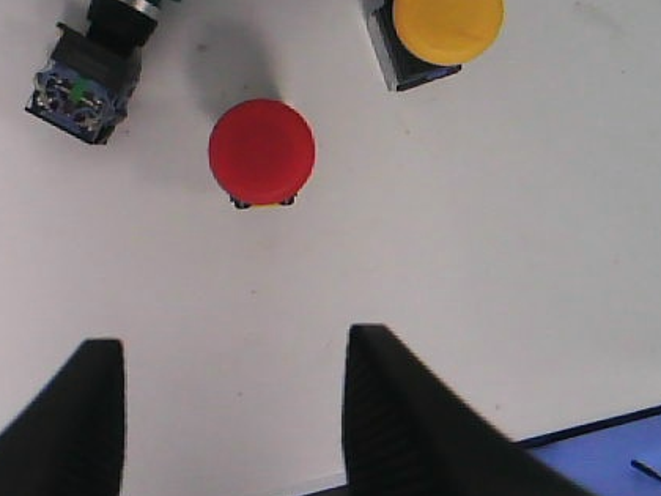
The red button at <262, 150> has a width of 36 mm.
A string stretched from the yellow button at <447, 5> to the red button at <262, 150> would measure 82 mm.
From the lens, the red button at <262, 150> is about 269 mm away.
